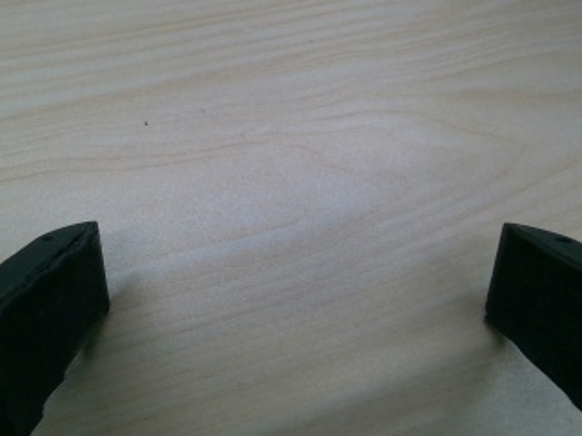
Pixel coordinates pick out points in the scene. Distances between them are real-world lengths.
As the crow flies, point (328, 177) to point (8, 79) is 11.1 cm.
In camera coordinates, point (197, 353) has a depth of 9.0 cm.
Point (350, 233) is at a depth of 10.6 cm.
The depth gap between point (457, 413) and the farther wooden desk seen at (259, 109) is 3.5 cm.
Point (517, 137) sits 12.3 cm from the camera.
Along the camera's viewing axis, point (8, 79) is 12.4 cm out.
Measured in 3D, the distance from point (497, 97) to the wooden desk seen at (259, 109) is 7.6 cm.
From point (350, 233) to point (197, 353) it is 4.9 cm.
